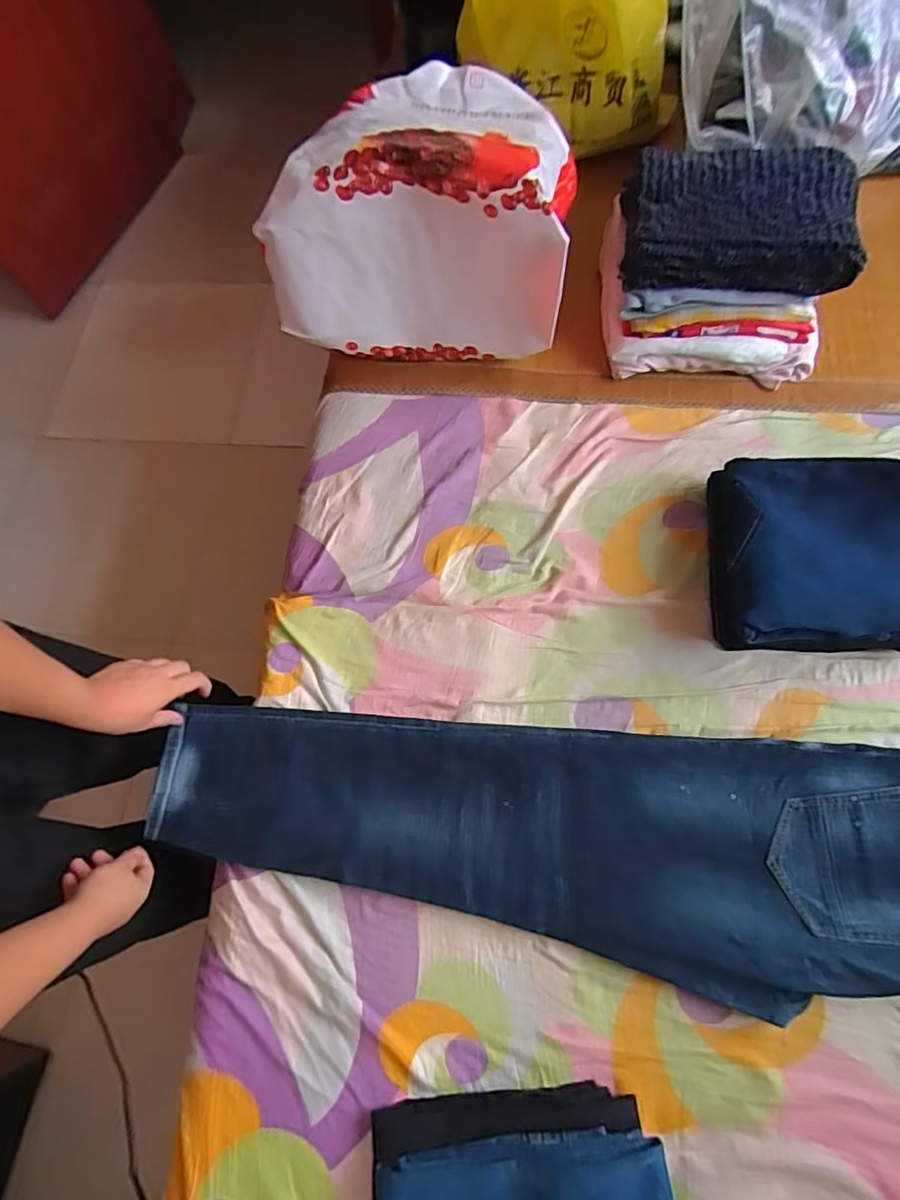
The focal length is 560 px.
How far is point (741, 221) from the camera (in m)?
0.718
